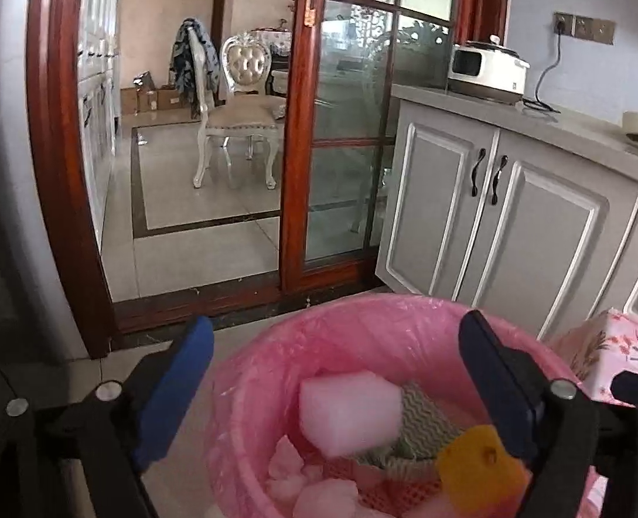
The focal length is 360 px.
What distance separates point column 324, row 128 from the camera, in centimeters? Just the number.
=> 115.1
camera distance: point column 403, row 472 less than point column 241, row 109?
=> yep
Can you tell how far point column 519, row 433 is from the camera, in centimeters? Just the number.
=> 7.3
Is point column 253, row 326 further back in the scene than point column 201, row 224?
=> nope
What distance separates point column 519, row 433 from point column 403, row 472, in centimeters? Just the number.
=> 22.1
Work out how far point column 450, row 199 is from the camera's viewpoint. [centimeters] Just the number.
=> 93.3
